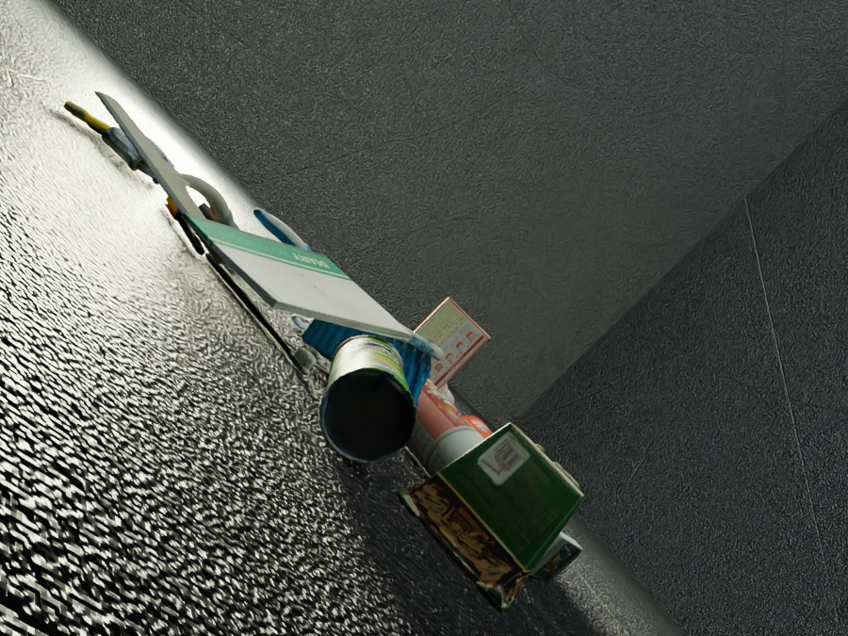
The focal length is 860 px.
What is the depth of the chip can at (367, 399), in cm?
72.7
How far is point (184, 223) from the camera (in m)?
0.878
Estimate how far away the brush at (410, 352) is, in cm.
95.9
